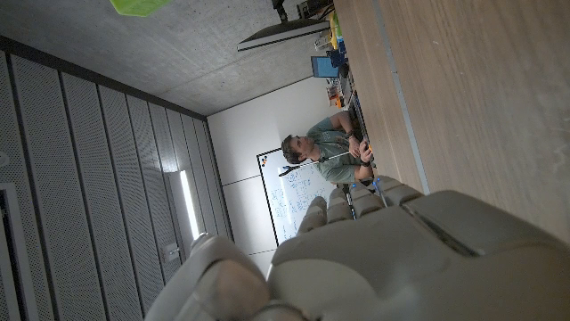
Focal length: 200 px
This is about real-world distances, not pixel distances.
The spot at pixel <70, 185> and the spot at pixel <418, 51> are 1.69m apart.
Measured from the camera, the spot at pixel <162, 92> is 1.90m away.
By my estimate, the spot at pixel <264, 105> is 2.46m from the camera.
Going straight from the spot at pixel <290, 176> to the spot at pixel <162, 92> covers 1.47m.
The z-distance from the camera to the spot at pixel <517, 145> is 0.13m.
From the camera's viewpoint, the farther of the spot at pixel <418, 51> and the spot at pixel <290, 176> is the spot at pixel <290, 176>.
The spot at pixel <77, 51> lies at roughly 1.27m from the camera.
The spot at pixel <77, 51> lies at a distance from the spot at pixel <264, 105> of about 1.60m.
